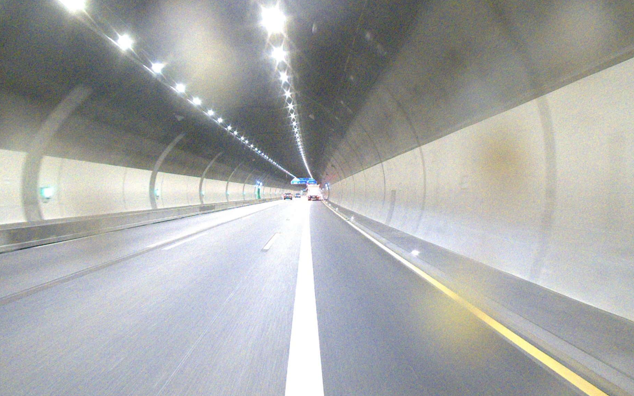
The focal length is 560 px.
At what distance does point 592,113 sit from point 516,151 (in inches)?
117

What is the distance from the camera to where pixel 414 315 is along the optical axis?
7.03m

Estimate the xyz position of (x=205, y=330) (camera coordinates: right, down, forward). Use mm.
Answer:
(-1206, 1369, 6036)

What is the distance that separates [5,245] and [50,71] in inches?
427

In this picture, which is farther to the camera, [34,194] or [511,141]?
[34,194]

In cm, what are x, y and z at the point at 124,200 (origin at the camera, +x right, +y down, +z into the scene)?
(-1332, 19, 3863)

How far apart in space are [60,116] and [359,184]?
77.8ft

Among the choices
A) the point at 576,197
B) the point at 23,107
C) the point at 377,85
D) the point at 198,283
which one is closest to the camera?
the point at 576,197

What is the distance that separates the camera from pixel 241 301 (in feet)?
25.7

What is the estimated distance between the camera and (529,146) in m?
10.1

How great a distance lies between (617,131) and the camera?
731 centimetres

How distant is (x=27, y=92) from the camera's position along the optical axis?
21.9 metres

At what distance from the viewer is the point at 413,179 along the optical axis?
21.3 metres

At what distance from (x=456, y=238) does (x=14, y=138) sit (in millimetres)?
18769

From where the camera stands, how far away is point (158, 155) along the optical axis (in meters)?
44.0

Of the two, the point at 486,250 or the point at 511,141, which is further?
the point at 486,250

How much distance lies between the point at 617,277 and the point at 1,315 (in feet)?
24.8

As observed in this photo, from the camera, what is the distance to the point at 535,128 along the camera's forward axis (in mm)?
9757

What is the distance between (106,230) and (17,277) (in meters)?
10.7

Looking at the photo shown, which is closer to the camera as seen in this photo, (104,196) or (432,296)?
(432,296)

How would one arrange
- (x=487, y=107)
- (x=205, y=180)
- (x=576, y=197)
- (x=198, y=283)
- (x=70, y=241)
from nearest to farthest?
(x=576, y=197), (x=198, y=283), (x=487, y=107), (x=70, y=241), (x=205, y=180)

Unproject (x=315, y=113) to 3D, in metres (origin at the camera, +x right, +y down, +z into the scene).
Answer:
(-0.12, -5.64, 38.62)

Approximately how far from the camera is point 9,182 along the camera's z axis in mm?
23750
